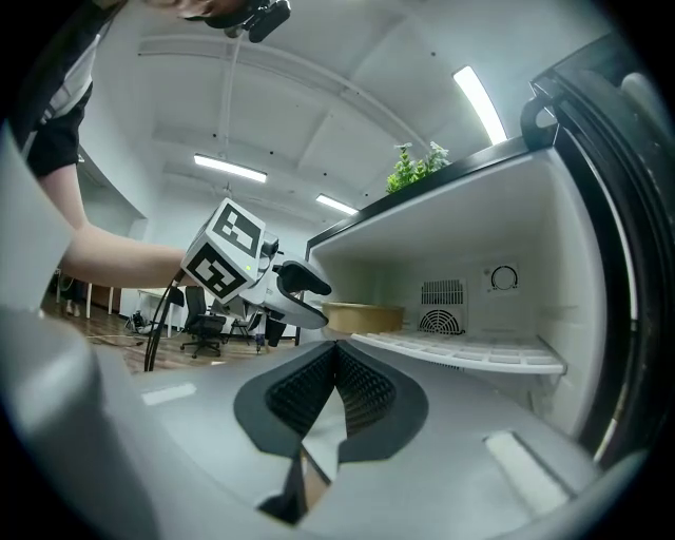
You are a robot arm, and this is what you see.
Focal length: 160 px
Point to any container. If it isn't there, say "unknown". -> column 363, row 315
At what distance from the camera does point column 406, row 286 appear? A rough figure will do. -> about 0.4 m
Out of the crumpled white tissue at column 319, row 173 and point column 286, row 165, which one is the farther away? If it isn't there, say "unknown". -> unknown
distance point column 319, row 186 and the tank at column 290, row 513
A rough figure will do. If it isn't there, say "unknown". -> unknown
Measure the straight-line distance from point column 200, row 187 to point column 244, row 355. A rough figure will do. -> about 3.6 m
